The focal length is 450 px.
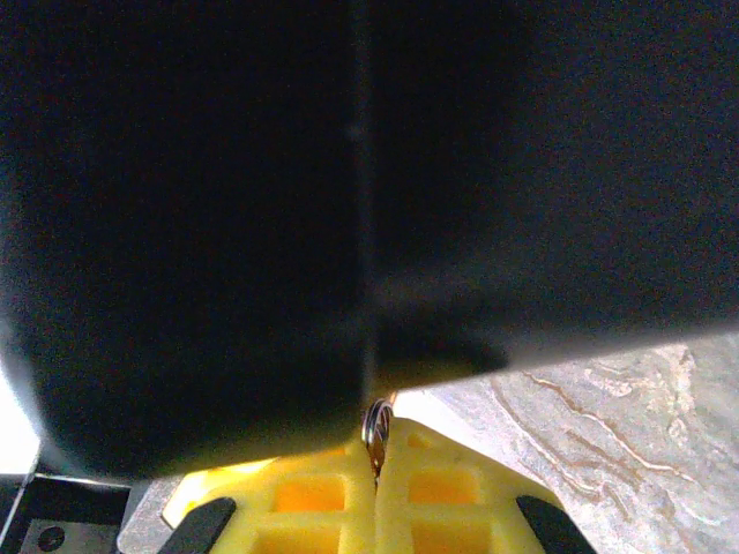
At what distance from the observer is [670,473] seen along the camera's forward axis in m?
0.087

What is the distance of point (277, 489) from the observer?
68 mm

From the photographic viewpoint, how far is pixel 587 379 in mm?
106

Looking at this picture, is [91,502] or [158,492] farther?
[91,502]

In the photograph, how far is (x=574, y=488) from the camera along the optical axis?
4.49 inches

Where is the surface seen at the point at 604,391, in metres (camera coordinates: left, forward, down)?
(-0.053, 0.101, 0.026)

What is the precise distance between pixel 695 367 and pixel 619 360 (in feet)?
0.056

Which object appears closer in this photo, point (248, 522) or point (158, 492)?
point (248, 522)

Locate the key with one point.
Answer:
(377, 425)

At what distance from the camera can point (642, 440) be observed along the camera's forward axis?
0.302 feet

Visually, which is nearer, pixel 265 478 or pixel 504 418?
pixel 265 478

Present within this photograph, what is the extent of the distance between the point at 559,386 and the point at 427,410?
0.100 metres

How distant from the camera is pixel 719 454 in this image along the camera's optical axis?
7.7cm

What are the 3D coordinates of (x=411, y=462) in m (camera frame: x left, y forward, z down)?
(-0.007, 0.074, 0.030)

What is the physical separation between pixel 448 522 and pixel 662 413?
5.5 cm

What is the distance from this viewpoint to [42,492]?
124 millimetres

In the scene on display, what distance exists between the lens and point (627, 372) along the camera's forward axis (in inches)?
3.72

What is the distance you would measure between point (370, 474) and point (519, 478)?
23 mm
